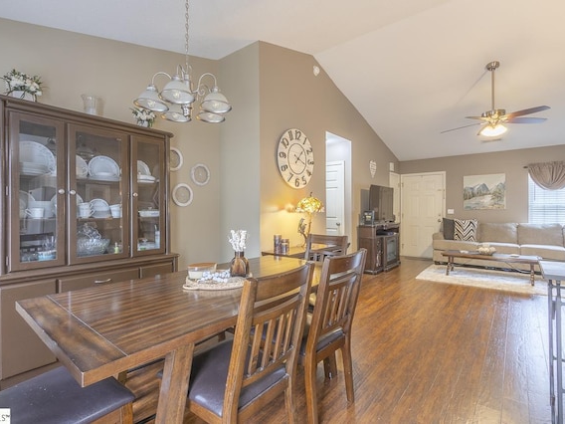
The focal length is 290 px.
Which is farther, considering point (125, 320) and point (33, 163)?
point (33, 163)

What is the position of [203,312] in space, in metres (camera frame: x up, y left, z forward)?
(-0.43, 0.34, 1.22)

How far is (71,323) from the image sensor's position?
1.08 metres

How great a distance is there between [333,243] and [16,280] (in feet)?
7.73

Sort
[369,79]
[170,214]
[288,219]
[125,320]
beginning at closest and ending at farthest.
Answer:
[125,320] < [170,214] < [288,219] < [369,79]

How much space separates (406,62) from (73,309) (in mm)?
4820

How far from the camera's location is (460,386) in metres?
1.99

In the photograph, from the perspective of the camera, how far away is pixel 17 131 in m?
1.93

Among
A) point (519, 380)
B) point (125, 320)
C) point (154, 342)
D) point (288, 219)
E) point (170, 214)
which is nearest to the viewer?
point (154, 342)

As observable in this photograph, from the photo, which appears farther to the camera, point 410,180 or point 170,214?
point 410,180

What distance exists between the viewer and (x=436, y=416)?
1.71 m

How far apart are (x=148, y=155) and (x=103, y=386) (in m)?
2.08

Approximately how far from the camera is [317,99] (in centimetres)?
437

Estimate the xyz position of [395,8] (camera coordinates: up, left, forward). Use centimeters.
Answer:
(226, -125, 318)

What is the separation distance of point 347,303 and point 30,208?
90.3 inches

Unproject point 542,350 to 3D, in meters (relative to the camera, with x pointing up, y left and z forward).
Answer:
(-1.21, -2.26, 2.50)

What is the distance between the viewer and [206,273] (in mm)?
1758

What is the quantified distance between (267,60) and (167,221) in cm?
223

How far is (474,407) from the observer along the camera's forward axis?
70.2 inches

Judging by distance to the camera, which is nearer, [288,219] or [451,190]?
[288,219]

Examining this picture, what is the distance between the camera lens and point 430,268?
595 centimetres

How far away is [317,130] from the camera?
4.36 metres

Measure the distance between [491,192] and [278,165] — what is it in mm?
5681
